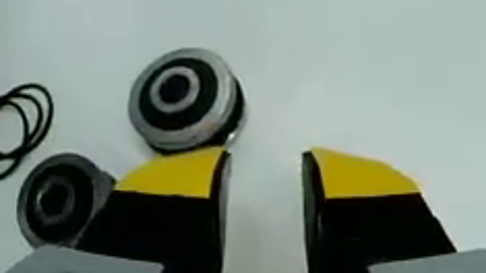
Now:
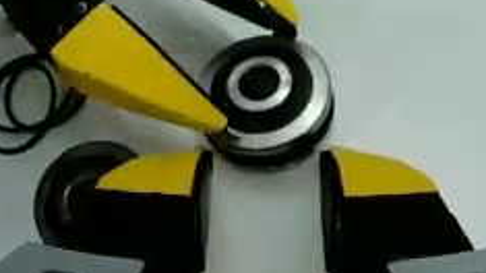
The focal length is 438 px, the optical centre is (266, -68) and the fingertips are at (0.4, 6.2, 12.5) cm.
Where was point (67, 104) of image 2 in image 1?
[37, 130]
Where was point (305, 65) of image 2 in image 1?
[210, 69]
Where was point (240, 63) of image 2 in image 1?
[160, 74]
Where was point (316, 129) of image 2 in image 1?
[225, 121]
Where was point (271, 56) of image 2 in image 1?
[183, 66]
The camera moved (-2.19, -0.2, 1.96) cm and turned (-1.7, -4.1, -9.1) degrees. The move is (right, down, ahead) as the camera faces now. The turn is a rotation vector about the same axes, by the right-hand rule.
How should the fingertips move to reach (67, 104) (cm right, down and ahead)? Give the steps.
In image 1: (37, 130)
Lens distortion: too large to triangulate
Depth ≈ 15.0 cm
Right of the camera ≈ -7.8 cm
Down from the camera ≈ 6.8 cm
From the fingertips = (right, down, depth) - fingertips = (-7.8, 6.8, 15.0) - (0.4, 6.2, 12.5) = (-8.2, 0.6, 2.5) cm
Between the fingers? no
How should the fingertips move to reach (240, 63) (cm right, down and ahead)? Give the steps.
In image 1: (160, 74)
Lens distortion: too large to triangulate
Depth ≈ 13.4 cm
Right of the camera = (x - centre x) * depth / focal length = (240 - 266) * 13.4 / 438 = -0.8 cm
Down from the camera = (y - centre y) * depth / focal length = (63 - (-68)) * 13.4 / 438 = 4.0 cm
From the fingertips = (right, down, depth) - fingertips = (-0.8, 4.0, 13.4) - (0.4, 6.2, 12.5) = (-1.2, -2.2, 0.9) cm
Between the fingers? no
